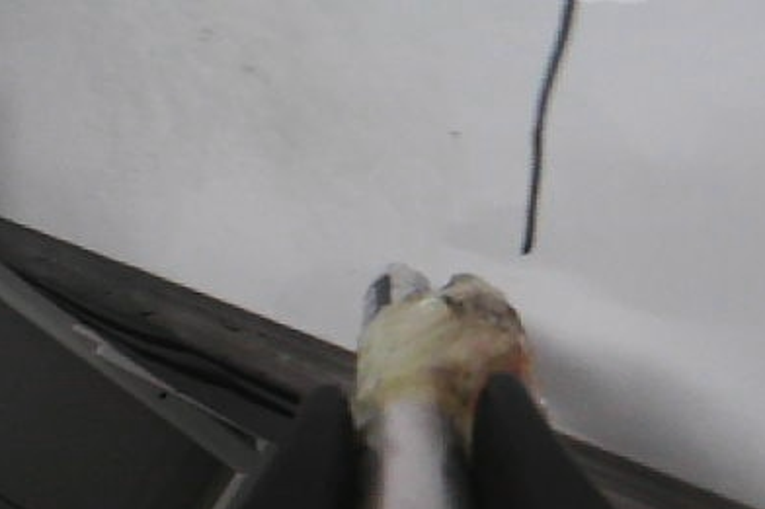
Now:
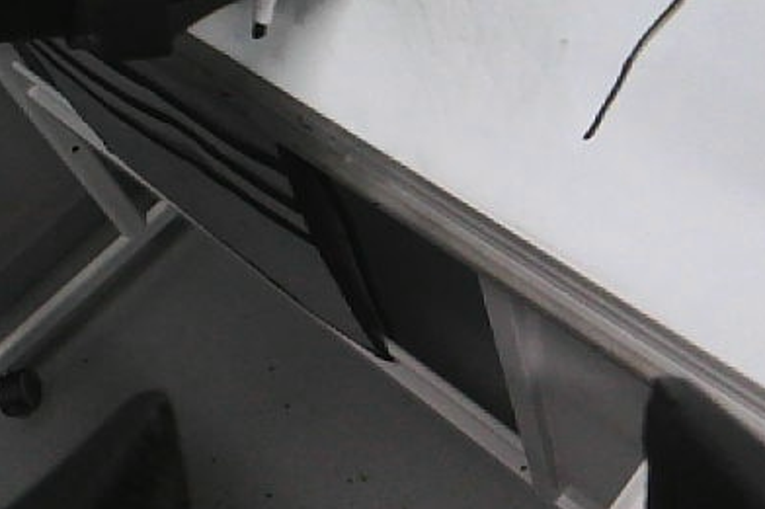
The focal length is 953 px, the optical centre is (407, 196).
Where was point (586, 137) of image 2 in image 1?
[526, 250]
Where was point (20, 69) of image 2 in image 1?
[82, 330]
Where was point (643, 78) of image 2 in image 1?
[561, 147]
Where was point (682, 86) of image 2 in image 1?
[611, 141]
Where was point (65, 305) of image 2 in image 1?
out of view
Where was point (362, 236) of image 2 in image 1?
hidden
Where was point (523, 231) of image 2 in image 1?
hidden
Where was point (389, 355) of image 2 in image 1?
out of view
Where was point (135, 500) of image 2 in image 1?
on the gripper
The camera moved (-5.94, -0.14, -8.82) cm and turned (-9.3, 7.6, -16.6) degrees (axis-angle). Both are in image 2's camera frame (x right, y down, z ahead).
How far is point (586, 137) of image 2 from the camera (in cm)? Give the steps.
In image 1: (526, 250)
Lens distortion: small
With the camera's turn undone = (526, 250) rotated by (9.3, -7.6, 16.6) degrees = (403, 110)
Shift in x = 403 − 586 = -183 px
Pixels from centre = 403 − 407 = -4 px
Depth = (focal length × move right − pixels from centre × move ahead) / shift = (953 × (-5.94) − (-4) × (-8.82)) / (-183) = (-5660.82 − 35.28) / (-183) = -5696.1 / (-183) = 31.1 cm
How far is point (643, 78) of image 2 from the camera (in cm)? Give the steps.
In image 1: (561, 147)
Lens distortion: small
With the camera's turn undone = (561, 147) rotated by (9.3, -7.6, 16.6) degrees = (466, 21)
Shift in x = 466 − 643 = -177 px
Pixels from centre = 466 − 407 = 59 px
Depth = (focal length × move right − pixels from centre × move ahead) / shift = (953 × (-5.94) − 59 × (-8.82)) / (-177) = (-5660.82 − (-520.38)) / (-177) = -5140.44 / (-177) = 29.0 cm
